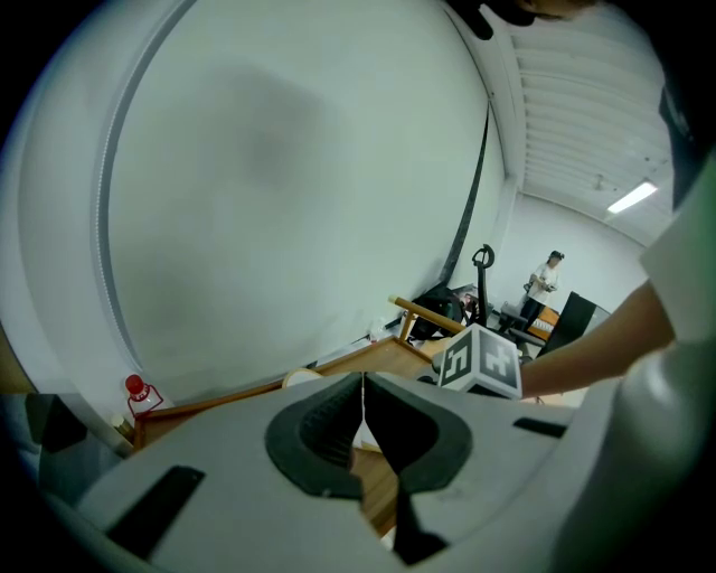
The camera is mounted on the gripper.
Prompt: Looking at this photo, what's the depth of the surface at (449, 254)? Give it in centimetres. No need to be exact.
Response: 134 cm

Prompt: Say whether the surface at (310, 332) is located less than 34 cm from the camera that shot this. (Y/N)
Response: N

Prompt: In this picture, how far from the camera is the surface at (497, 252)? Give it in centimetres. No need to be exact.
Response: 238 cm

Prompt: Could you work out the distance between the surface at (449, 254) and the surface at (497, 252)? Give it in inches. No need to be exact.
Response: 75 in

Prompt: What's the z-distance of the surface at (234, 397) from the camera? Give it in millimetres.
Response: 223 mm

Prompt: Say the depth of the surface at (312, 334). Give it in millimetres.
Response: 523 mm

